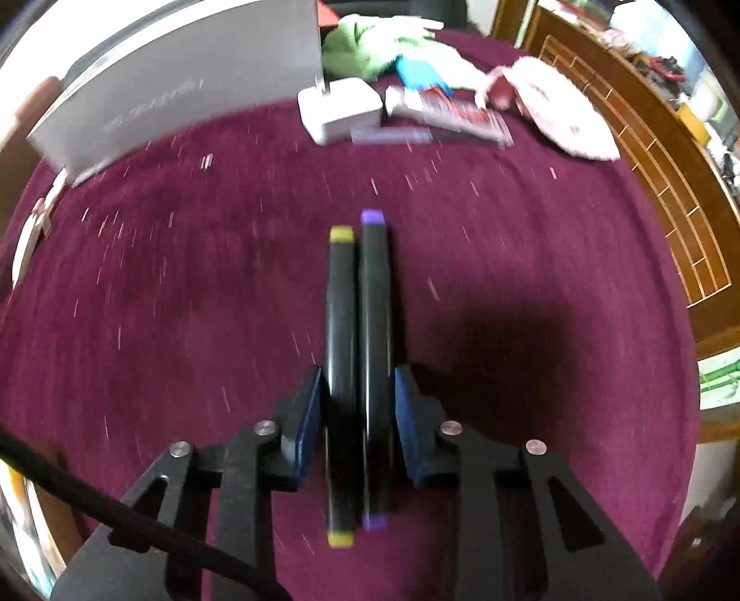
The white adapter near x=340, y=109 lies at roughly 0.15 m from the camera.
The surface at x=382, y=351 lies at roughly 0.12 m from the camera.
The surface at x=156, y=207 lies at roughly 0.16 m from the camera.
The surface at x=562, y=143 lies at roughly 0.16 m from the camera.
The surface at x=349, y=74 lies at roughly 0.20 m from the camera.
